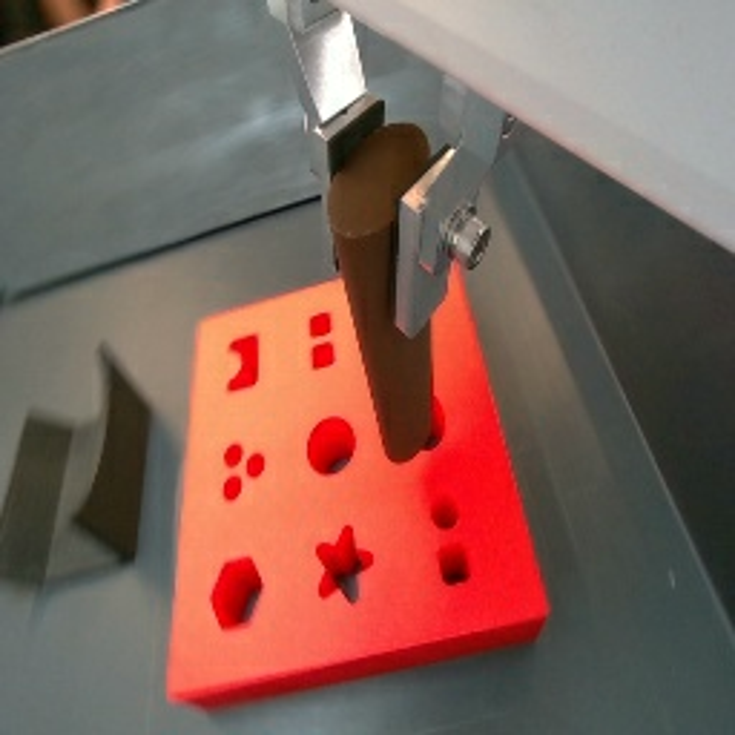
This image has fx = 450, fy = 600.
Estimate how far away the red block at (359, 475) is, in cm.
31.1
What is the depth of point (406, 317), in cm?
14.0
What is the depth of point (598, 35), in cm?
6.4
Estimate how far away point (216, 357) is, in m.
0.379
